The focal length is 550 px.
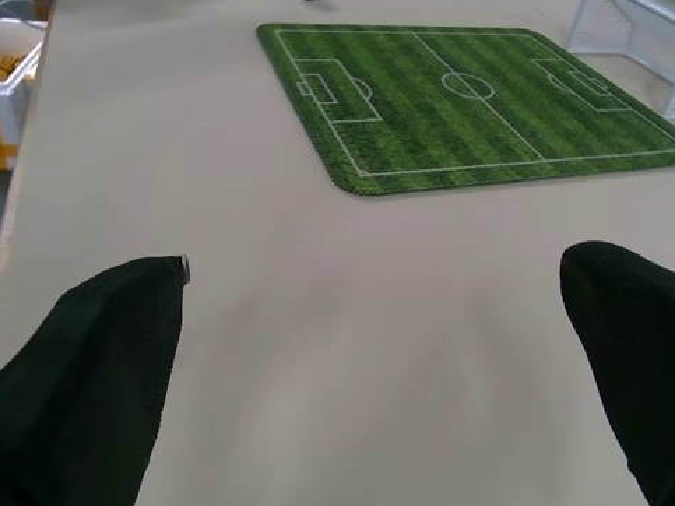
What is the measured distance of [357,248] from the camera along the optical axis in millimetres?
215

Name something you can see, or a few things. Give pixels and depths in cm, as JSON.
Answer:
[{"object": "goal", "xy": [656, 48], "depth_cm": 38.9}, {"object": "field mat", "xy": [477, 101], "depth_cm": 32.3}]

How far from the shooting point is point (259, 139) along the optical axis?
0.268 m

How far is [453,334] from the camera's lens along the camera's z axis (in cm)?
18.5

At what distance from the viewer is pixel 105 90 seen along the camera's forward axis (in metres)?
0.288

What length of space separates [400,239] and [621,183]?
0.435ft

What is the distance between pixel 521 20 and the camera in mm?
455

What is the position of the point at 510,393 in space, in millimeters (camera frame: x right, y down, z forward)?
(53, 43, 168)

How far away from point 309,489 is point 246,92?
8.74 inches

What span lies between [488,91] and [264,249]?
20.2cm

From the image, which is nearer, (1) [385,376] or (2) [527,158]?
(1) [385,376]

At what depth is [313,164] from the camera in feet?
0.843

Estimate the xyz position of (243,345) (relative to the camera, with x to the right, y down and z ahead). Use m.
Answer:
(-0.029, 0.029, 0.174)

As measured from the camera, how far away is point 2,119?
124.8 centimetres

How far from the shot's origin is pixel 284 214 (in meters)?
0.226

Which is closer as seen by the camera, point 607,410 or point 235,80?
point 607,410

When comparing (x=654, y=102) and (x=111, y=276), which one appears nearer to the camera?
(x=111, y=276)

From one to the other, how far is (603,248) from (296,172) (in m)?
0.175
